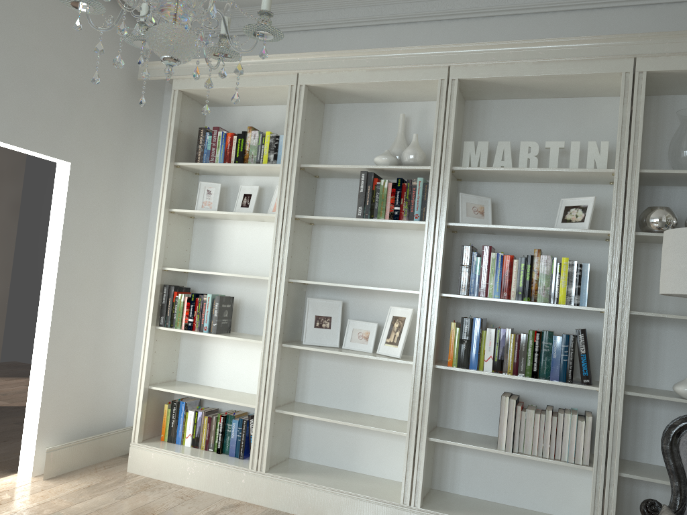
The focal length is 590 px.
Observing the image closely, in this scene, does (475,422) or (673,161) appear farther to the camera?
(475,422)

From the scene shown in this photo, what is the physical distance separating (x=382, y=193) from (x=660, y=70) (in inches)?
62.6

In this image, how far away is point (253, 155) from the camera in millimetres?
4064

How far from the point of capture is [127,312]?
4.42 meters

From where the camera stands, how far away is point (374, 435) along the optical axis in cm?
380

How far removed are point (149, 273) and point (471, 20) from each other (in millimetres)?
2921

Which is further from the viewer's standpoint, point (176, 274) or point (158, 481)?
point (176, 274)

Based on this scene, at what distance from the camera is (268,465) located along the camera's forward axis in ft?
12.1

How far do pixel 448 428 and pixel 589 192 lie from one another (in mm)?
1641

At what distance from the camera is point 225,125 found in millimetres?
4416

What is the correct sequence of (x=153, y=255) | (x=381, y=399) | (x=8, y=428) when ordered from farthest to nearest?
(x=8, y=428)
(x=153, y=255)
(x=381, y=399)

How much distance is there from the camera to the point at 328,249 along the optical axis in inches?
159

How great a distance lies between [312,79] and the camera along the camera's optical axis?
3.76 metres

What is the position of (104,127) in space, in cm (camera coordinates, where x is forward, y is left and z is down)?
(409, 164, -89)

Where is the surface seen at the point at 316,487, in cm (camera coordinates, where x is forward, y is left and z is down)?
(350, 16, 136)

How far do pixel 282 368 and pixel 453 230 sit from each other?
139 centimetres

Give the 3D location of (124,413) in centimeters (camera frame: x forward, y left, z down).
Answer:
(447, 165, 117)

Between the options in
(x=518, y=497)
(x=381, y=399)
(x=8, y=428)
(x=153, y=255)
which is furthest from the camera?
(x=8, y=428)

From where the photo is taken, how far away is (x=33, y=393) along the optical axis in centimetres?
378

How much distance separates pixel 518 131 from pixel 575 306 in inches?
45.7

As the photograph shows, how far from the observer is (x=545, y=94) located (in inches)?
139

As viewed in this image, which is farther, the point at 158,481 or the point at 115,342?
the point at 115,342

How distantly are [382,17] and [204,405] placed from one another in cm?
297
